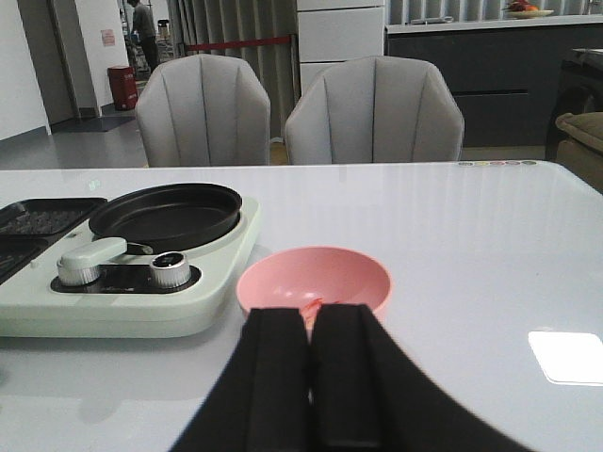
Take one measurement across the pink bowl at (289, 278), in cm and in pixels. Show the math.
True span ~ 13.0 cm
Edges: (240, 279), (391, 284)
Apparent span = sqrt((391 - 240)**2 + (284 - 279)**2) = 151 px
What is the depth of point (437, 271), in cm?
51.8
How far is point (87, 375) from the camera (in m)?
0.392
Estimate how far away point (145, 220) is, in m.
0.547
